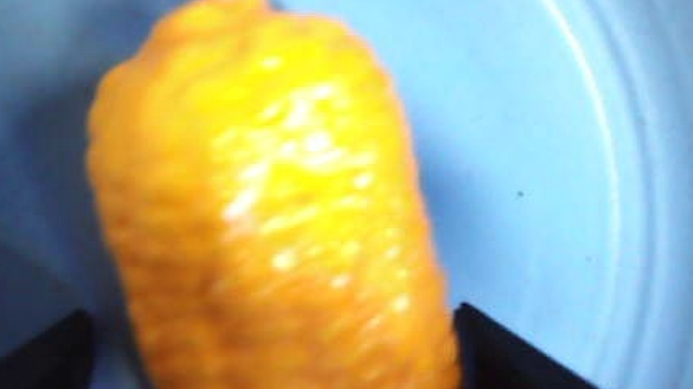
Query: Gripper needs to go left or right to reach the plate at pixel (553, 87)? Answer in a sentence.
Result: The lateral correction needed for the plate at pixel (553, 87) is to the right.
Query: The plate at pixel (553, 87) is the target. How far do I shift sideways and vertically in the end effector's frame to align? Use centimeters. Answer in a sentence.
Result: It's 5.9 centimeters right and 2.9 centimeters up in the gripper's frame.
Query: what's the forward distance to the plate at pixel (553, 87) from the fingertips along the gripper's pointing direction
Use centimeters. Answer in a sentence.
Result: The approach-axis offset between the TCP and the plate at pixel (553, 87) is 4.7 centimeters.
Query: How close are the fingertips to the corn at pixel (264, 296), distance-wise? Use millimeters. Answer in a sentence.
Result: The separation between the fingertips and the corn at pixel (264, 296) measures 33 millimeters.
